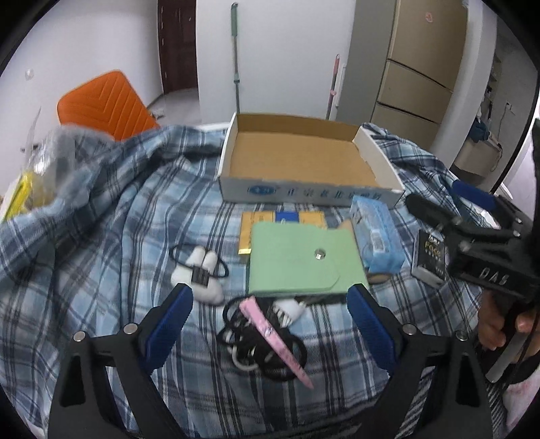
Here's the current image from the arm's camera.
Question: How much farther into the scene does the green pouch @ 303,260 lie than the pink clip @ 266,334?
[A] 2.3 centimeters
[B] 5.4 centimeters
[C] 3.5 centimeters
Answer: [C] 3.5 centimeters

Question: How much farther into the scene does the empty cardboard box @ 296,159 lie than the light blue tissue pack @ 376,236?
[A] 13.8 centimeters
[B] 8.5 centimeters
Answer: [A] 13.8 centimeters

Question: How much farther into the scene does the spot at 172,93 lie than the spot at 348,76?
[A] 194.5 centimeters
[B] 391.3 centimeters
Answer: [A] 194.5 centimeters

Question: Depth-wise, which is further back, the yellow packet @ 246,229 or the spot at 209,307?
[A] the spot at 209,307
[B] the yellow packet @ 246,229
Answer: [B] the yellow packet @ 246,229

